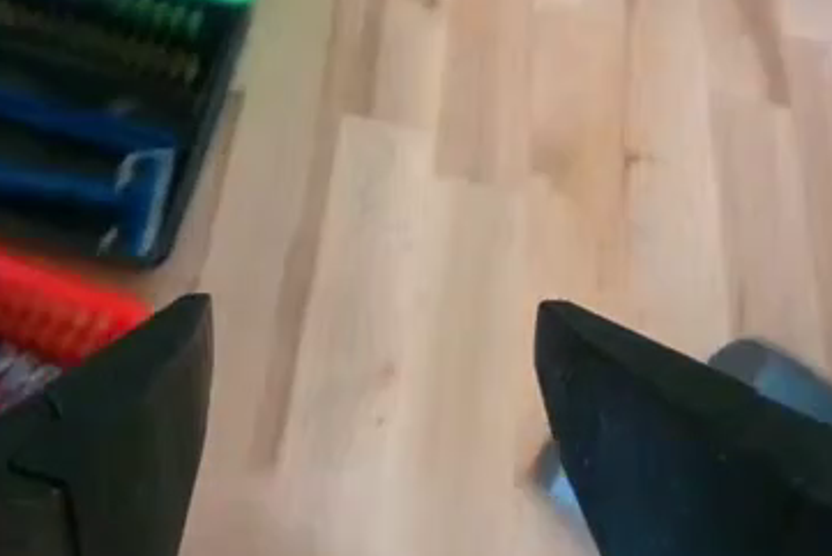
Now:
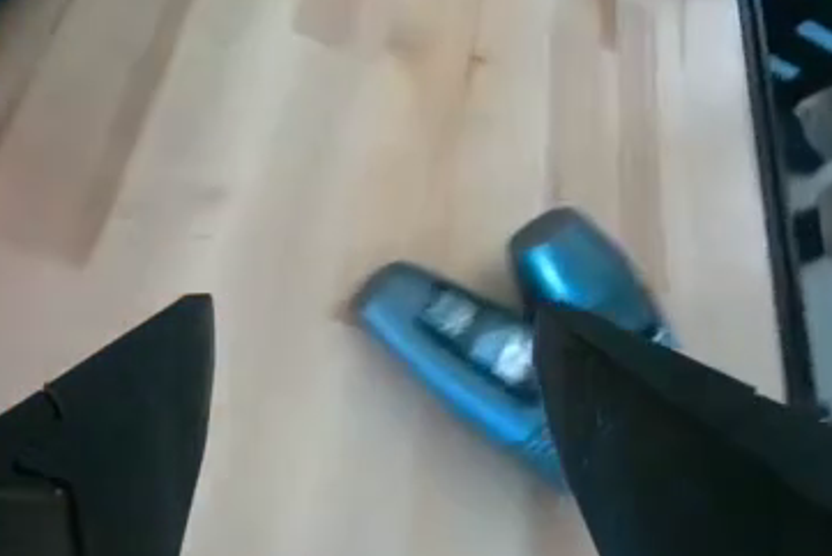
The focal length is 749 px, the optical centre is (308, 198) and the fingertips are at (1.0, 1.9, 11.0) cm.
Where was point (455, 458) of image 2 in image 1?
out of view
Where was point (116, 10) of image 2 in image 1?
[262, 194]
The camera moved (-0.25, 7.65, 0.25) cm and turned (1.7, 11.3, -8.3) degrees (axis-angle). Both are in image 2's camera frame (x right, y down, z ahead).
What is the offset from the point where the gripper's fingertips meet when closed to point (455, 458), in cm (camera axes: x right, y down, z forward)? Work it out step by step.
Same point in image 1: out of view, so can't triangulate
Depth by eye: about 27.4 cm
Right of the camera = (x - centre x) * depth / focal length = (455 - 308) * 27.4 / 749 = 5.4 cm
Down from the camera = (y - centre y) * depth / focal length = (458 - 198) * 27.4 / 749 = 9.5 cm
Offset = (right, down, depth) - fingertips = (5.4, 9.5, 27.4) - (1.0, 1.9, 11.0) = (4.4, 7.6, 16.4) cm
Between the fingers? no
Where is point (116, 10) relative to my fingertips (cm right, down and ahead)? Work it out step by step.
Same point in image 1: (262, 194)
Lens distortion: small
With the camera's turn undone = (262, 194) rotated by (-1.7, -11.3, 8.3) degrees = (110, 199)
Shift in y = 199 - 10 = 189 px
Pixels from centre = 199 - 198 = 1 px
Depth = (focal length * move down - pixels from centre * move ahead) / shift = (749 * 7.65 - 1 * 0.25) / 189 = (5729.85 - 0.25) / 189 = 5729.6 / 189 = 30.3 cm
Right of the camera = (x - centre x) * depth / focal length = (116 - 308) * 30.3 / 749 = -7.8 cm
Down from the camera = (y - centre y) * depth / focal length = (10 - 198) * 30.3 / 749 = -7.6 cm
Offset = (right, down, depth) - fingertips = (-7.8, -7.6, 30.3) - (1.0, 1.9, 11.0) = (-8.8, -9.5, 19.3) cm
Between the fingers? no
